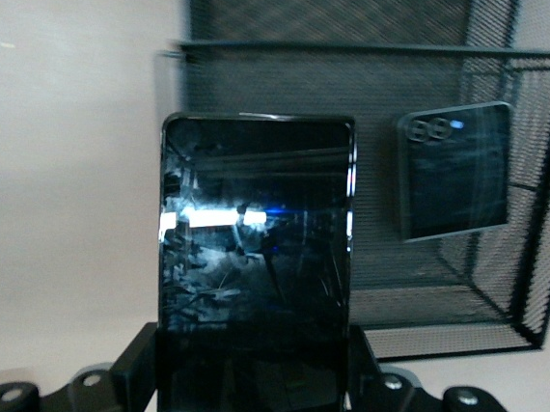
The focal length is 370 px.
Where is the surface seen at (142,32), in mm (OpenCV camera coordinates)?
(-114, -150, 320)

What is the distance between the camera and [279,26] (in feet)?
1.075

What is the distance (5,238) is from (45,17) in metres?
0.207

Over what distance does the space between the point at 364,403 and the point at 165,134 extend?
0.353 ft

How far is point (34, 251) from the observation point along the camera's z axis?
1.204ft

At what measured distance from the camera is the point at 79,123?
33.7 cm

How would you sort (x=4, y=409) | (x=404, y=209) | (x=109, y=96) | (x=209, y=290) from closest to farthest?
(x=4, y=409) < (x=209, y=290) < (x=404, y=209) < (x=109, y=96)

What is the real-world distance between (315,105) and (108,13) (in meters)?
0.208

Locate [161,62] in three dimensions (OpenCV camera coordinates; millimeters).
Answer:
(-100, -127, 328)

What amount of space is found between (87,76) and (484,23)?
0.361 metres

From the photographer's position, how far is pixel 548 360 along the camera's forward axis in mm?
464

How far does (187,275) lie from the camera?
0.468 ft

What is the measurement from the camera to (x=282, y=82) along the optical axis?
23.0 cm

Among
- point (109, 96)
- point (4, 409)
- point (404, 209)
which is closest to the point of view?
point (4, 409)

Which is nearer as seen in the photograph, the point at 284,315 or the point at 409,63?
the point at 284,315

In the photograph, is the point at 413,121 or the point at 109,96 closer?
the point at 413,121

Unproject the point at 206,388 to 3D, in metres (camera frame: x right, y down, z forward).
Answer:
(-0.027, 0.072, 0.147)

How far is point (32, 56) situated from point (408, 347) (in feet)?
1.259

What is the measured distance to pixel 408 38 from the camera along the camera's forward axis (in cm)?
34.0

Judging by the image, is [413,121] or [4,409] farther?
[413,121]

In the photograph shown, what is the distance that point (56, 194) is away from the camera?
35.3 cm

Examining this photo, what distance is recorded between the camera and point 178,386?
0.145 meters

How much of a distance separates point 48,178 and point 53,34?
127 millimetres
